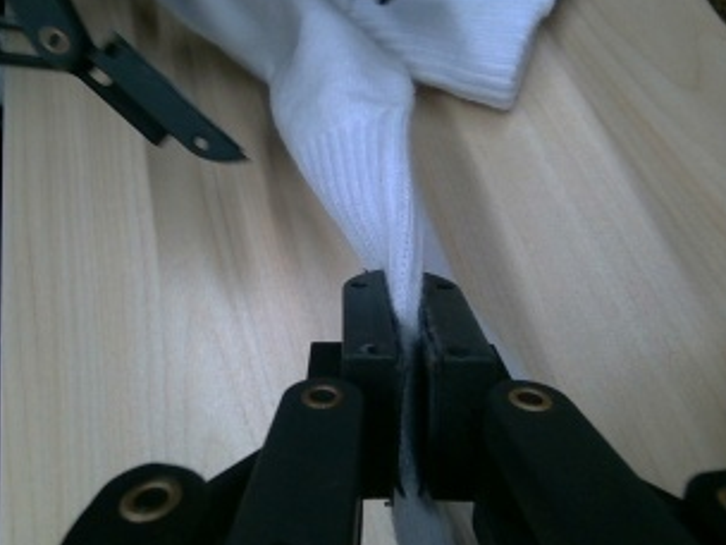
i need the depth for point (46, 25)
A: 7.1 centimeters
B: 11.3 centimeters
C: 4.5 centimeters
B
At what distance from the camera does point (220, 352) appear?
A: 7.6 centimeters
B: 30.5 centimeters
C: 61.2 centimeters
D: 15.2 centimeters
D
Out of point (328, 462) and point (91, 163), which is closer in?
A: point (91, 163)
B: point (328, 462)
B
What's the as-the-crow-flies distance from point (244, 223) to point (46, 25)?
A: 15.7 centimeters
B: 7.5 centimeters
B
